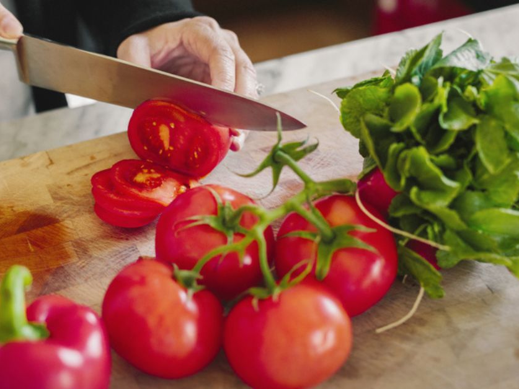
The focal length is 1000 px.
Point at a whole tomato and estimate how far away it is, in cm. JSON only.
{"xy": [160, 321], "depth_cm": 54.2}
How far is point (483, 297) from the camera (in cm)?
61.2
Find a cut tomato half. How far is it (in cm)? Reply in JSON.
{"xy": [177, 138], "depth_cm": 69.5}
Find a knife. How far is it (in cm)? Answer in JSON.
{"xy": [119, 78], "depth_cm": 70.1}
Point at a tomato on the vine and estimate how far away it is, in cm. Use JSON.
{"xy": [345, 263], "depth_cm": 56.7}
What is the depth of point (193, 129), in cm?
68.9
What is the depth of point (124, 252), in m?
0.655
